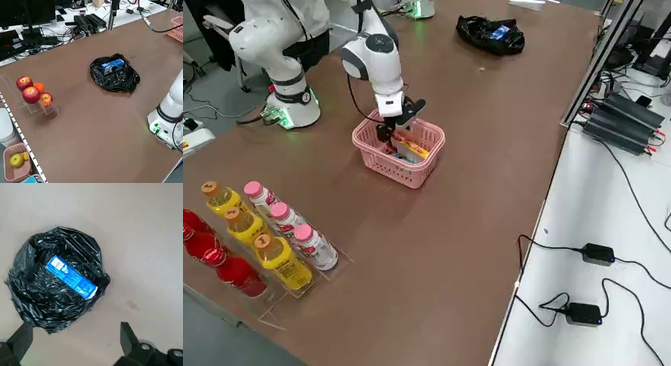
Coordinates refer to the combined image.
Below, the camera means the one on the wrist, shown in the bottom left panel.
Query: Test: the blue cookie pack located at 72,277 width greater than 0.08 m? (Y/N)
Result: N
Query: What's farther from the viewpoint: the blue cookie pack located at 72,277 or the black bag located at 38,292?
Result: the black bag
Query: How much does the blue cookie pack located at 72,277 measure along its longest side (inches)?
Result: 7.4 in
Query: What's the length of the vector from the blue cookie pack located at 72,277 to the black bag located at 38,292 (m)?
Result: 0.164 m
